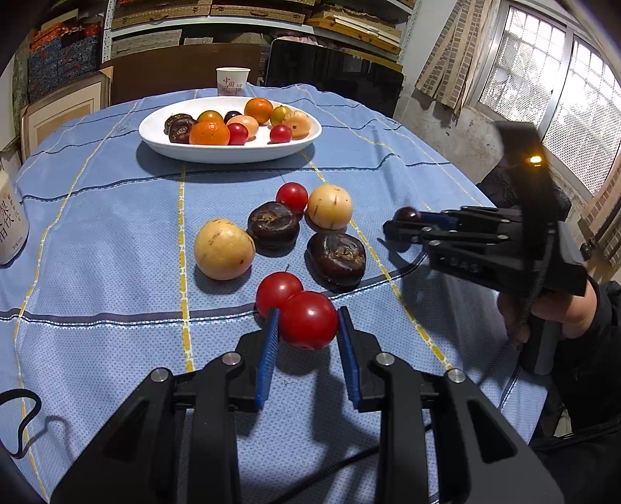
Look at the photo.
<question>does the surface at (294, 431) sit closer to the lens than the white oval plate located at (233, 153) does
Reply YES or NO.</question>
<answer>YES</answer>
<question>does the paper cup located at (232, 81) sit closer to the lens than the red tomato located at (292, 196) does
Reply YES or NO.</question>
<answer>NO</answer>
<question>does the surface at (319, 401) sit closer to the lens than the plum located at (405, 214) does
Reply YES or NO.</question>
<answer>YES</answer>
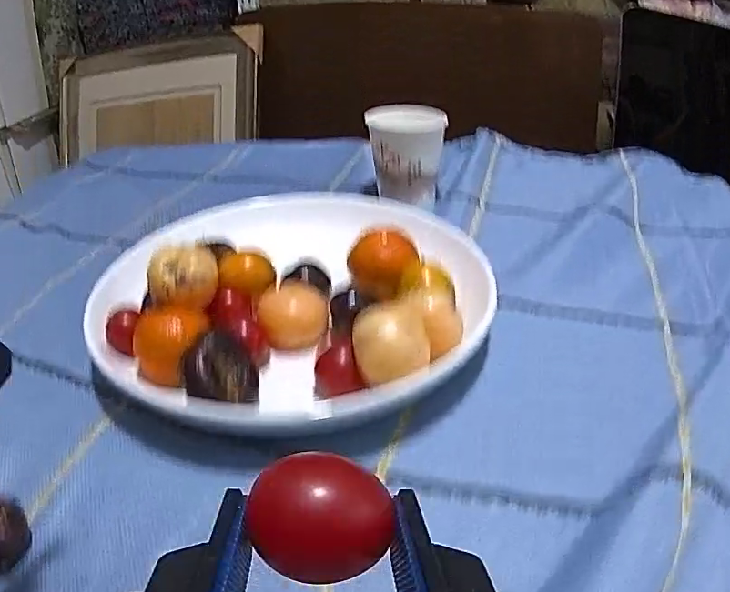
<question>does the red tomato located at (321, 516) sit closer to the lens than the paper cup located at (406, 151) does
Reply YES or NO.</question>
<answer>YES</answer>
<question>does the surface at (719, 282) sit closer to the lens than the blue tablecloth located at (729, 401) does
Reply YES or NO.</question>
<answer>NO</answer>
<question>does the surface at (410, 77) sit closer to the lens than the surface at (713, 525) does
Reply YES or NO.</question>
<answer>NO</answer>
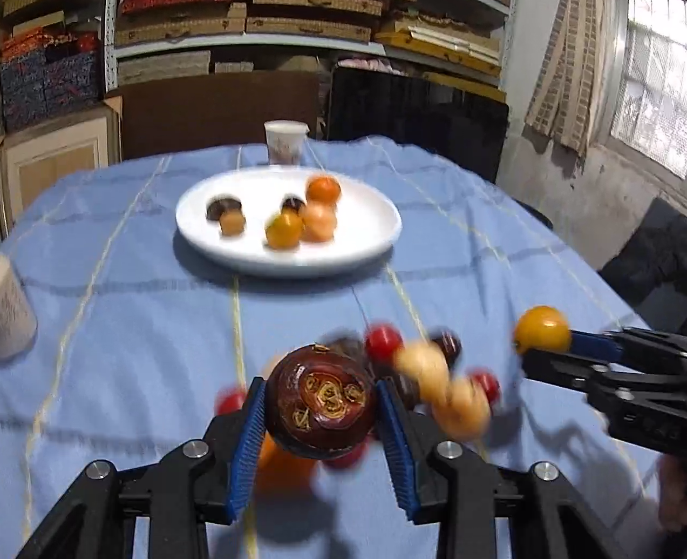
<question>does the surface at (204, 120) sit closer to the lens than the brown fruit located at (320, 402) does
Reply YES or NO.</question>
<answer>NO</answer>
<question>does the surface at (98, 434) sit closer to the lens than the surface at (274, 112) does
Reply YES or NO.</question>
<answer>YES</answer>
<question>does the tablecloth located at (121, 327) sit closer to the lens than the plate located at (364, 230) does
Reply YES or NO.</question>
<answer>YES</answer>
